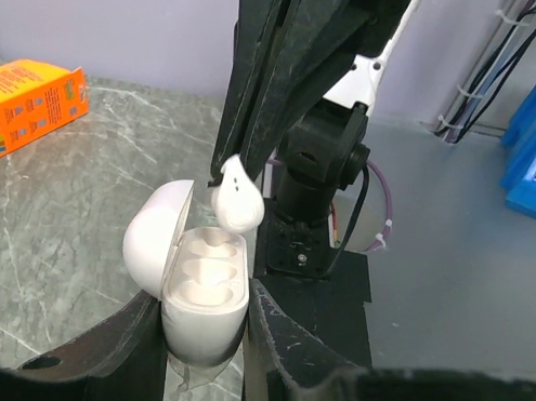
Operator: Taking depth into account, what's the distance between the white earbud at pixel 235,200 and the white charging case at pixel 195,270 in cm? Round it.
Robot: about 3 centimeters
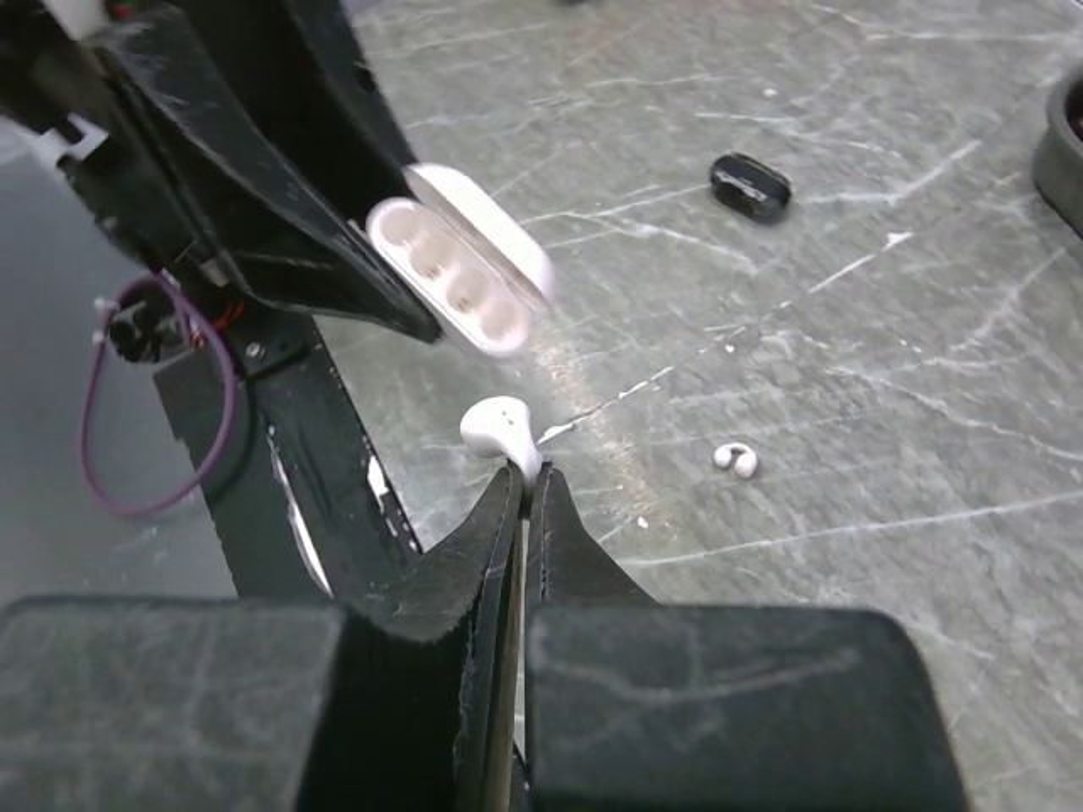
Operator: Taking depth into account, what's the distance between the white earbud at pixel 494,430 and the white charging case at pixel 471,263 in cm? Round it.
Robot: about 9 centimeters
